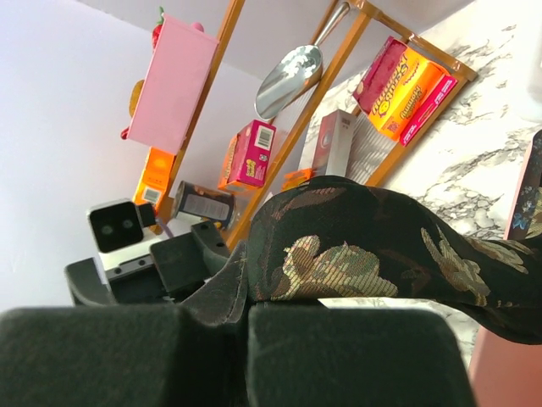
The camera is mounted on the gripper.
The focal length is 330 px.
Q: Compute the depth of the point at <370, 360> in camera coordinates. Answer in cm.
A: From the lens, the point at <370, 360> is about 3.0 cm away.
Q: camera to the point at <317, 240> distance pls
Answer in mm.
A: The point at <317, 240> lies at roughly 80 mm from the camera.
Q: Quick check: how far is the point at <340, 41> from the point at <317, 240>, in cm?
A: The distance from the point at <340, 41> to the point at <317, 240> is 46.5 cm.
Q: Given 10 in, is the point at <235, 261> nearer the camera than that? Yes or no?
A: Yes.
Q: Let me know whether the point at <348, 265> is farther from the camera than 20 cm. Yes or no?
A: No.
